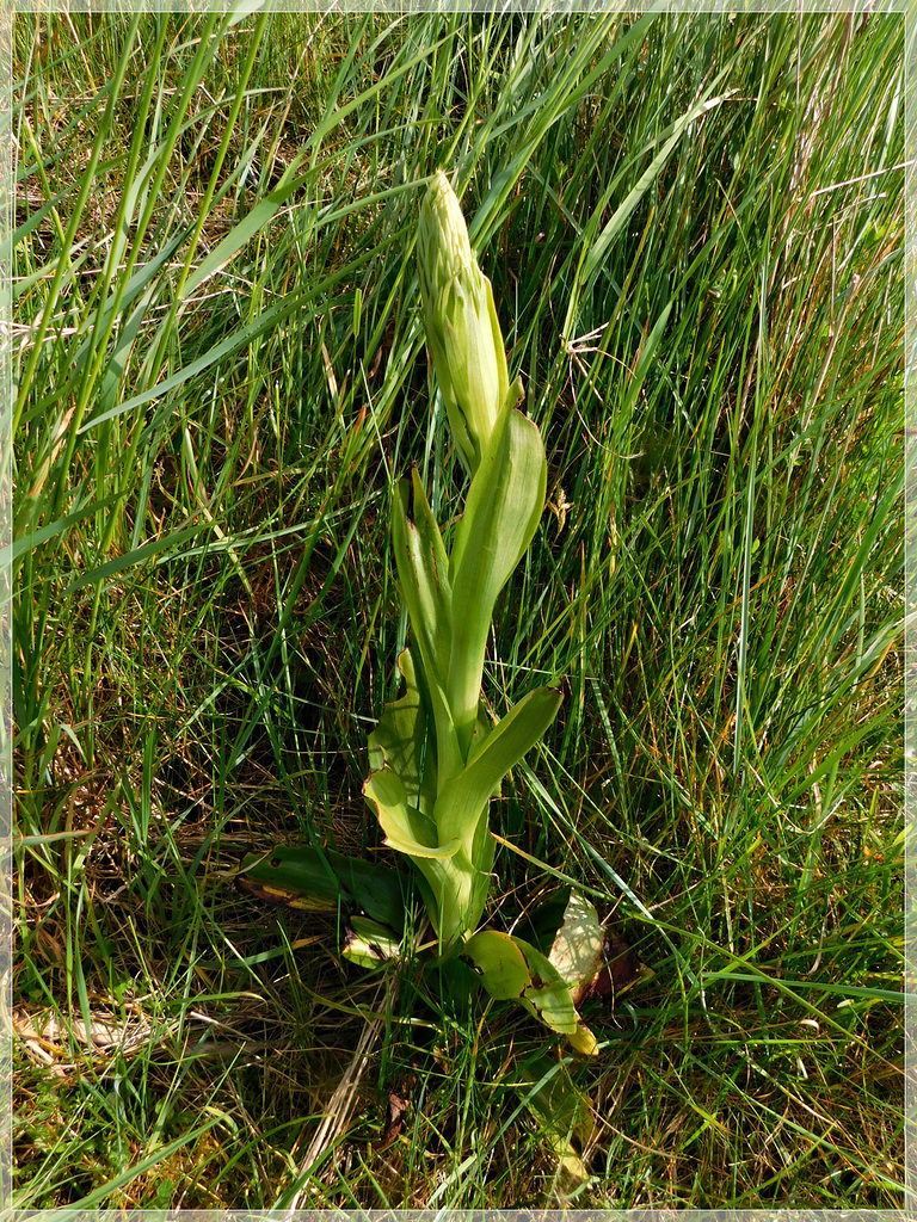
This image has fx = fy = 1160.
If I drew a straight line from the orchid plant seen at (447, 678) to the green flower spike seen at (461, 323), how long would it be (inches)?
I get 6.2 inches.

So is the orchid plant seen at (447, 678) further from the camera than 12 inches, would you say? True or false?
True

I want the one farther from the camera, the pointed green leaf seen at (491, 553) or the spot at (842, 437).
My answer is the spot at (842, 437).

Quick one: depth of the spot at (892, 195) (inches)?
Approximately 25.0 inches.

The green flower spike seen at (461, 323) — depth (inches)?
Its depth is about 17.9 inches.

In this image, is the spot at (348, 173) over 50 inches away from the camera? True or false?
False

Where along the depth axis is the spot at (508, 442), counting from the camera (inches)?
18.2 inches.

